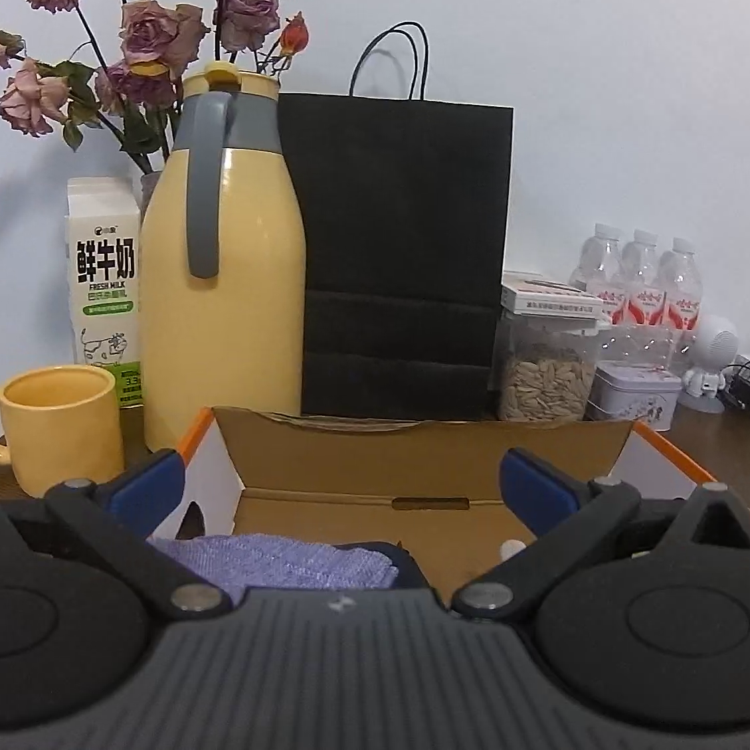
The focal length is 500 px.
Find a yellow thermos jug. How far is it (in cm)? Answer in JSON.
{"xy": [224, 285], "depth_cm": 34.3}
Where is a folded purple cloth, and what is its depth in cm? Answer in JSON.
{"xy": [280, 561], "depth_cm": 22.8}
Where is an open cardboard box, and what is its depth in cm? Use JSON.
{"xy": [413, 438], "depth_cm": 33.8}
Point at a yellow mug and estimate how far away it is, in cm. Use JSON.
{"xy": [58, 425], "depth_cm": 29.4}
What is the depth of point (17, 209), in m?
0.593
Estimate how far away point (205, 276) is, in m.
0.329
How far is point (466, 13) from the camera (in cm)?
51.6
